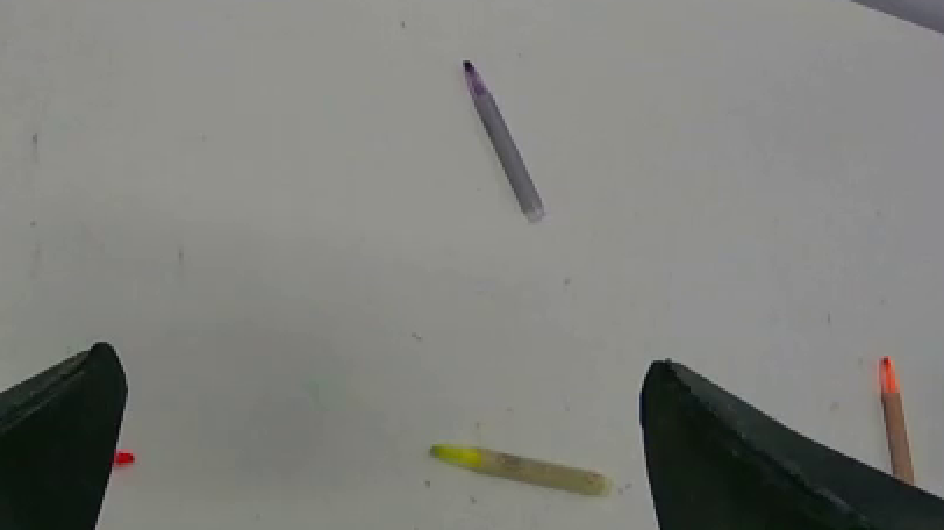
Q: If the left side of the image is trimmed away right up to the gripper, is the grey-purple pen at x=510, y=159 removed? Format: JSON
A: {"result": "no"}
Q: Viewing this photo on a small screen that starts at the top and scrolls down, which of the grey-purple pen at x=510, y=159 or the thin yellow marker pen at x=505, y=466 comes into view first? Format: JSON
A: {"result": "the grey-purple pen"}
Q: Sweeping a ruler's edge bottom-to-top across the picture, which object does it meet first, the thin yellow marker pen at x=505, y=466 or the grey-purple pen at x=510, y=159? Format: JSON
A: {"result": "the thin yellow marker pen"}
